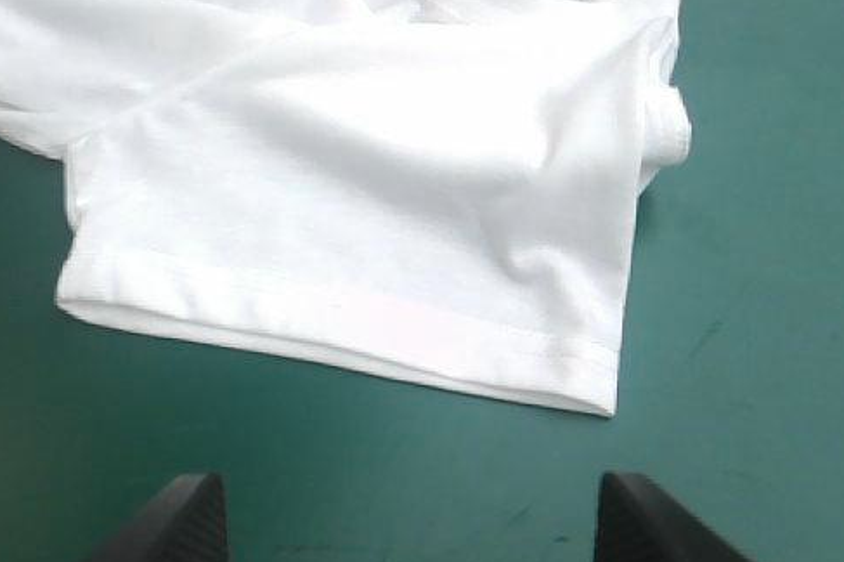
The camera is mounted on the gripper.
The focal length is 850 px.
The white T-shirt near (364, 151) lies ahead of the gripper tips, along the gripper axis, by 19.4 cm.
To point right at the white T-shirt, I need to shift 1.2 cm left and 1.9 cm up.
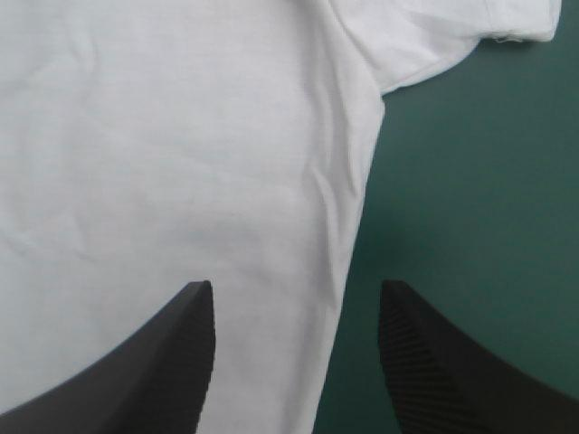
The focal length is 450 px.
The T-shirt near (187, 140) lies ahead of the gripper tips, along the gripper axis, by 7.0 cm.
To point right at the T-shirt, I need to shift 4.1 cm left and 3.1 cm up.
